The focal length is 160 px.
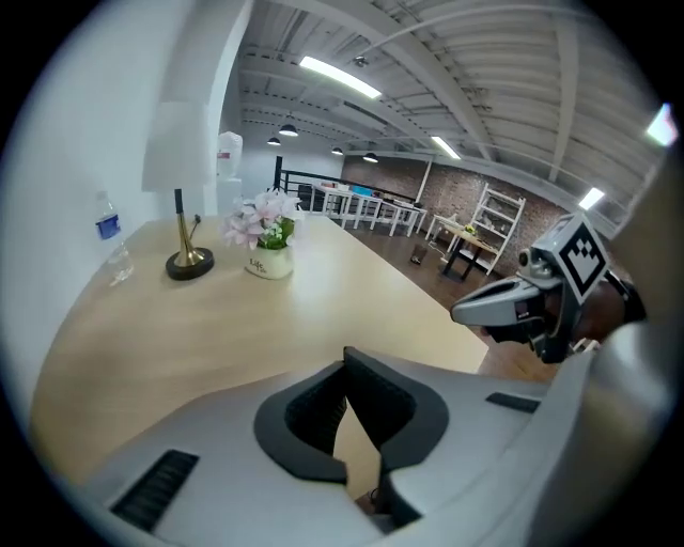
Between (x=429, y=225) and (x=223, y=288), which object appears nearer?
(x=223, y=288)

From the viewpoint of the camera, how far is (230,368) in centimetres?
18.8

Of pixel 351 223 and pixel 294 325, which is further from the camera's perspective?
pixel 351 223

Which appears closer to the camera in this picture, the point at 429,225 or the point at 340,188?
the point at 340,188

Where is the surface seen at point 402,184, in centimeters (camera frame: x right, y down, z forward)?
(205.5, -305.4, 507.4)

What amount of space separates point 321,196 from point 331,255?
3.542 metres

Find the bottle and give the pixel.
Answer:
(110, 240)

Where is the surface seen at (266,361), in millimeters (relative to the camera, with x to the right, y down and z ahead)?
(-118, 139, 215)

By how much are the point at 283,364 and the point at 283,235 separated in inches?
9.37

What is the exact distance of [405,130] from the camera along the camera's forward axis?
3228 millimetres

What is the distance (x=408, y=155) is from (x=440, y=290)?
5.006 m

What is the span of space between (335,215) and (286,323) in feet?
12.438

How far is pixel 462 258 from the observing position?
151.99 inches

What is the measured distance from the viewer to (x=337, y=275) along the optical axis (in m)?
0.459

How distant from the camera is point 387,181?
5.544 meters

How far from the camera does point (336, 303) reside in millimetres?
360

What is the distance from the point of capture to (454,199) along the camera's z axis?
12.881 ft

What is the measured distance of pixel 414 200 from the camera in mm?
4803
